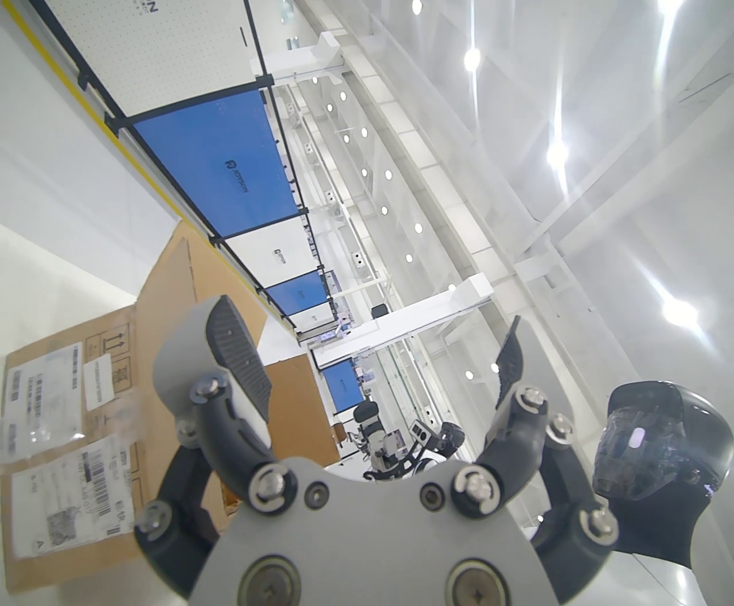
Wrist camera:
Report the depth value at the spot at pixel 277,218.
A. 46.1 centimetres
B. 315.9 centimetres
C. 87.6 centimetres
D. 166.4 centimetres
B

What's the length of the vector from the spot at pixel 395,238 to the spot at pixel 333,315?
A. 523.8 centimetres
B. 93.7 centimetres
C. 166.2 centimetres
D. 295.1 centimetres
D

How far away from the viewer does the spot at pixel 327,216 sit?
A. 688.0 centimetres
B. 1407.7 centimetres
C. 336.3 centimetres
A

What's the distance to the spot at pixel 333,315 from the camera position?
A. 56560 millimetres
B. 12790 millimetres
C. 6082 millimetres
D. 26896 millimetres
C

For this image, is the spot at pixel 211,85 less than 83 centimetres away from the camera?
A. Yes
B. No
B

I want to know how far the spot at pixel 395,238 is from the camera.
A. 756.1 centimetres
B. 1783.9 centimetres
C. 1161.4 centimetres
A

